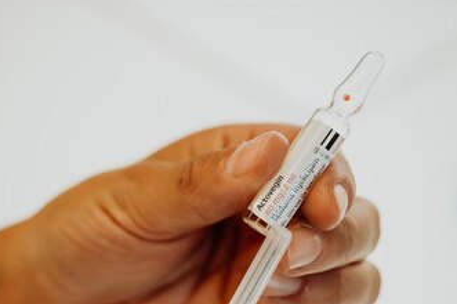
the surface at 84,263 range from camera: 0.478 metres
est. distance the medical vial at 314,148 to the surface at 337,296: 0.075 metres
the medical vial at 314,148 camera distance: 0.388 metres
depth at the surface at 131,195: 0.449 metres
the surface at 314,202 distance from lens: 0.396 metres
the surface at 337,296 distance to camera: 0.450 metres
